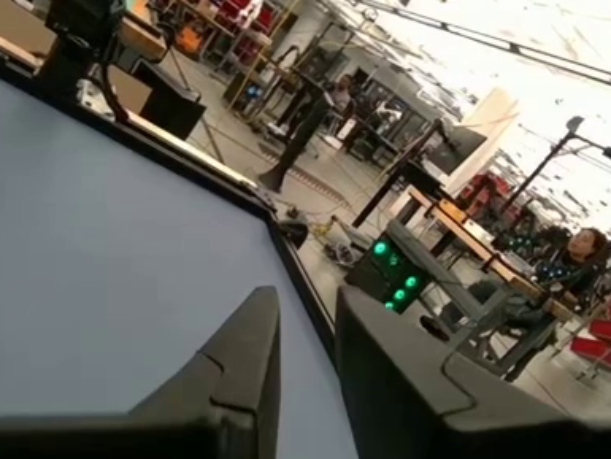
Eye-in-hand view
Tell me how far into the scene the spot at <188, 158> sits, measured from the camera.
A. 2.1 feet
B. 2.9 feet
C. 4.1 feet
B.
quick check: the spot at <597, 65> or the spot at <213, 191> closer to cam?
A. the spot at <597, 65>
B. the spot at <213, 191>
B.
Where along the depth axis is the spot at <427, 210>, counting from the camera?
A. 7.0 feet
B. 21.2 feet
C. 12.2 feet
C.
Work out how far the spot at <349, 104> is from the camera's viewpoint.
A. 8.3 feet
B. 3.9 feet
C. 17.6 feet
C.
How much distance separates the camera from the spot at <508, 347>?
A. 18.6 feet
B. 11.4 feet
B.
